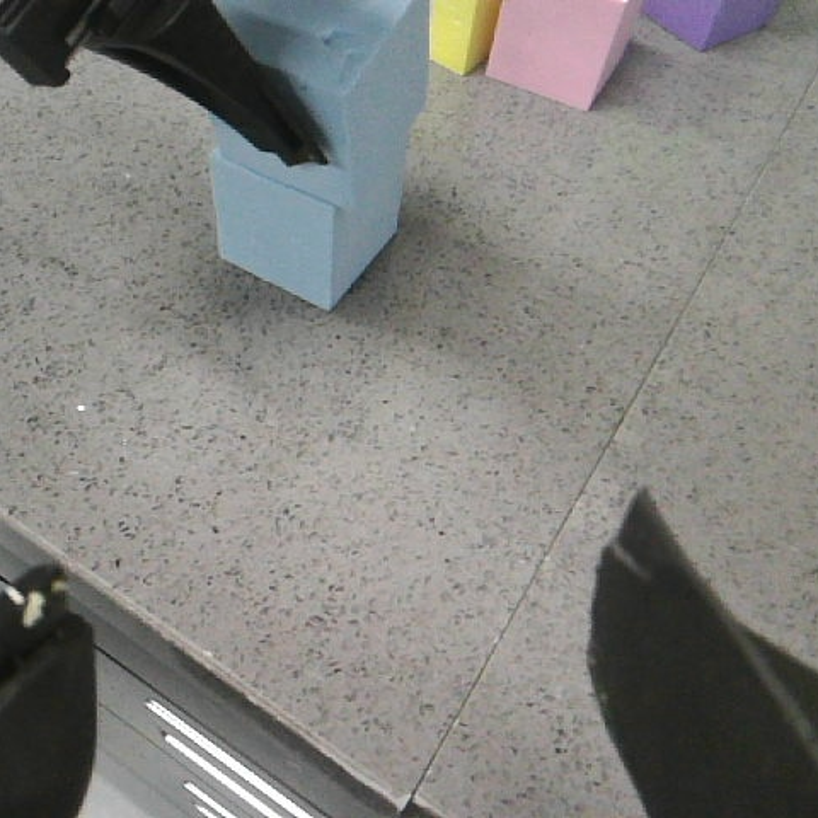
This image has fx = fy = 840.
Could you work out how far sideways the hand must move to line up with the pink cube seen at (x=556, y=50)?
Roughly 0.12 meters right for the pink cube seen at (x=556, y=50).
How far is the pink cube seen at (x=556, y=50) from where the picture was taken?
0.43 meters.
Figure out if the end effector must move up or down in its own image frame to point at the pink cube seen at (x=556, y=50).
Move up in the image.
